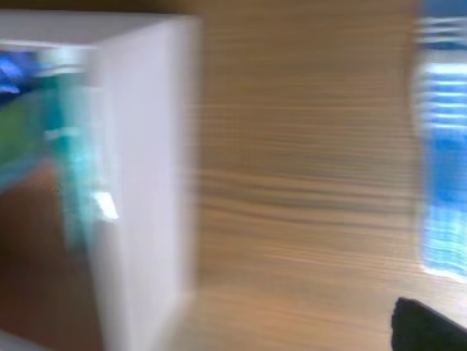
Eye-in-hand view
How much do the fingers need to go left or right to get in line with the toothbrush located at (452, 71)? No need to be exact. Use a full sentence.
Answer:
The left-right offset of the toothbrush located at (452, 71) with respect to the end effector is 5 inches right.
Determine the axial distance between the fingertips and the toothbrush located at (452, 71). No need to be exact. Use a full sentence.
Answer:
Looking down the gripper's axis, the fingertips are behind the toothbrush located at (452, 71) by 4 inches.
